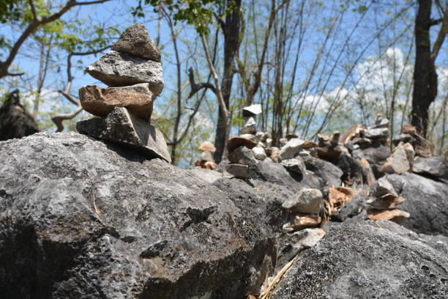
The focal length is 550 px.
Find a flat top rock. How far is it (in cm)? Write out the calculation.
Position in the image: (127, 71)
Endpoints: (88, 66), (162, 77)
Apparent size = √((162 − 88)² + (77 − 66)²) = 75 px
Real size ≈ 15.1 cm
Distance from the camera = focal length × real size ÷ apparent size = 550 × 15.1 ÷ 75 = 110.7 cm
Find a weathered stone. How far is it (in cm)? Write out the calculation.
Position in the image: (127, 133)
Endpoints: (78, 122), (166, 145)
Apparent size = √((166 − 78)² + (145 − 122)²) = 91 px
Real size ≈ 17.2 cm
Distance from the camera = focal length × real size ÷ apparent size = 550 × 17.2 ÷ 91 = 104.0 cm
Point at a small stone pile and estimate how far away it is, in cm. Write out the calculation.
Position in the image: (126, 94)
Endpoints: (124, 144), (129, 27)
Apparent size = √((129 − 124)² + (144 − 27)²) = 117 px
Real size ≈ 22.9 cm
Distance from the camera = focal length × real size ÷ apparent size = 550 × 22.9 ÷ 117 = 107.6 cm
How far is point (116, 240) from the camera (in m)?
0.87
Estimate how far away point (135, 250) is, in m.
0.87
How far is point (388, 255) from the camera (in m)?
0.97
